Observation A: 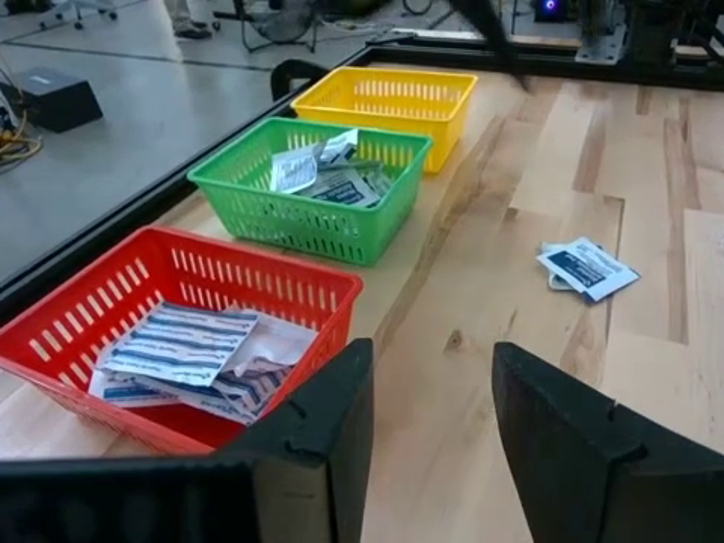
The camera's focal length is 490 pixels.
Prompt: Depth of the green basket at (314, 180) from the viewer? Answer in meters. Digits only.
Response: 0.35

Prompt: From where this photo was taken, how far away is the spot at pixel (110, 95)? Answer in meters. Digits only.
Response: 3.25

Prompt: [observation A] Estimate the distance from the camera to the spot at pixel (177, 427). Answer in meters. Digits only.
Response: 0.24

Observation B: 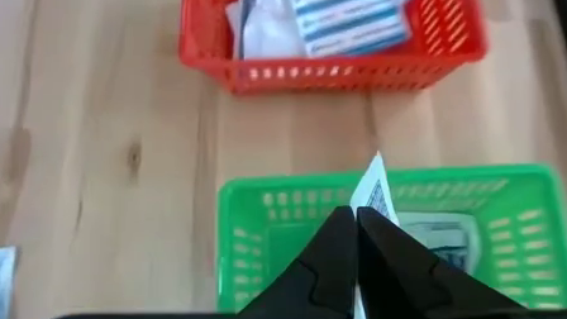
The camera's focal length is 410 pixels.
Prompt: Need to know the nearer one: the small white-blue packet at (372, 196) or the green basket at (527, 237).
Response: small white-blue packet

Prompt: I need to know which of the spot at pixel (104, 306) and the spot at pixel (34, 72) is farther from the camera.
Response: spot at pixel (34, 72)

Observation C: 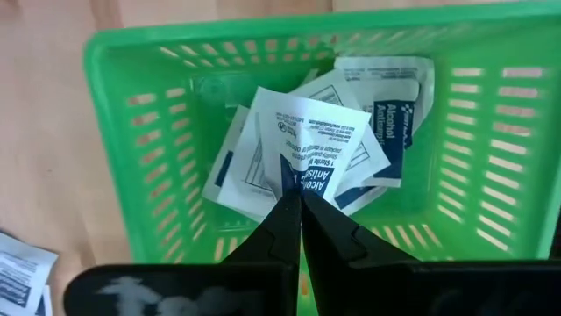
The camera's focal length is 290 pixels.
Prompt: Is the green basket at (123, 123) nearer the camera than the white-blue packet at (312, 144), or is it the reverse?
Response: green basket

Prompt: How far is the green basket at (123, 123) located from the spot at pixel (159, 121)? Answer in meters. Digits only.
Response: 0.02

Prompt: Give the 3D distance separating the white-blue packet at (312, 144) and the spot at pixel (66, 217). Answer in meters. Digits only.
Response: 0.15

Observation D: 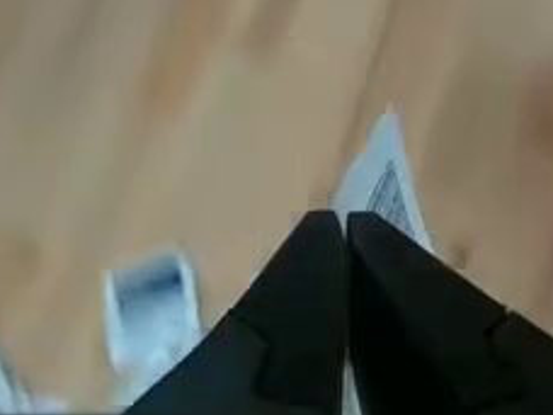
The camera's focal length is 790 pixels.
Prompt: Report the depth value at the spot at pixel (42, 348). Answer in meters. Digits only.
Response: 0.42

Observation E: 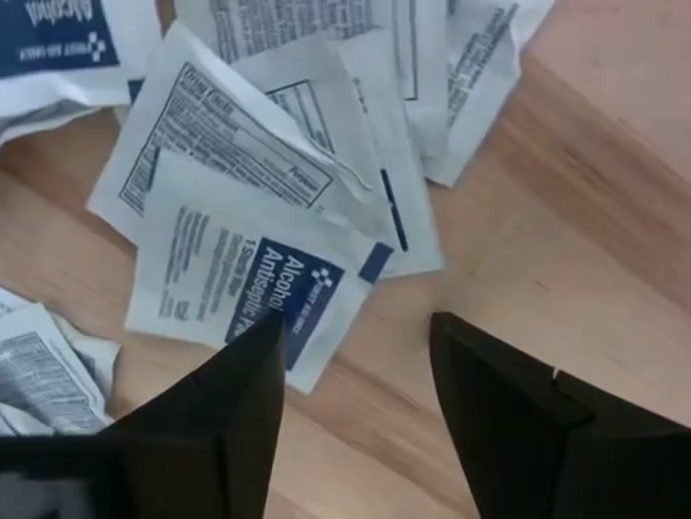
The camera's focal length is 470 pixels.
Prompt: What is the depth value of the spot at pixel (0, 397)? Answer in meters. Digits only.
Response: 0.13

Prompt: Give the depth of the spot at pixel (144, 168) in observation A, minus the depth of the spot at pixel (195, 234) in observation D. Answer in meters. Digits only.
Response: 1.99

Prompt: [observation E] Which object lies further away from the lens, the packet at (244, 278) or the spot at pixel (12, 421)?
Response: spot at pixel (12, 421)

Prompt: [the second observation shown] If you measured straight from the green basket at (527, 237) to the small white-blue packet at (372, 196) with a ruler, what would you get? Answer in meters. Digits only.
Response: 0.11

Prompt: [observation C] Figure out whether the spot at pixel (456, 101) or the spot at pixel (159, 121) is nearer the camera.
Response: spot at pixel (159, 121)

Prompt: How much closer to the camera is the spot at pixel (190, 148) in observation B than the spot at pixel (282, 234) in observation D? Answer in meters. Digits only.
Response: 0.15

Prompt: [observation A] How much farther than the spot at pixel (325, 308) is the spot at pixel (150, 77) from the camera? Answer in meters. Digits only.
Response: 3.19

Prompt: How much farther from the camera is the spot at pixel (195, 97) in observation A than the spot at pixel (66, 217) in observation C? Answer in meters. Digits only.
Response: 2.96

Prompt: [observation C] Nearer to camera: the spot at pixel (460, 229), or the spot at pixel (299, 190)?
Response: spot at pixel (299, 190)

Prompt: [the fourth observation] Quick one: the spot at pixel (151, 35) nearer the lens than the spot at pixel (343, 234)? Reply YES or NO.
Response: NO

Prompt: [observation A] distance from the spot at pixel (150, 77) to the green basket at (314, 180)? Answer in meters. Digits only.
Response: 3.66

